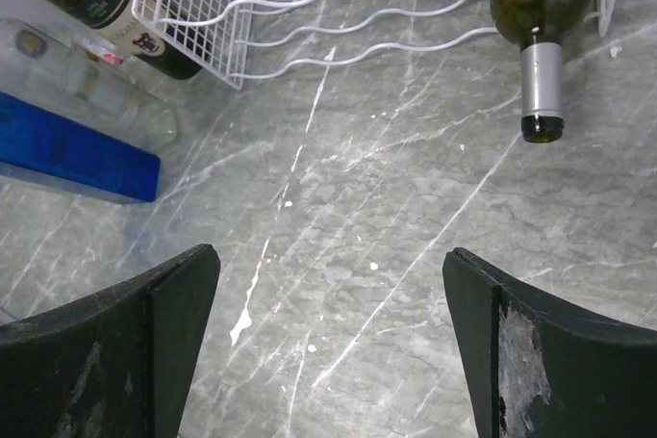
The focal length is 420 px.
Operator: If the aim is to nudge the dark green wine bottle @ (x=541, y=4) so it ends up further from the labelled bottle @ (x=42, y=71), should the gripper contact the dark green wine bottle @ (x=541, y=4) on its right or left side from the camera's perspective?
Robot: Left
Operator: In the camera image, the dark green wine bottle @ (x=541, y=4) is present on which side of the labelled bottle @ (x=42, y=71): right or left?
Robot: Right
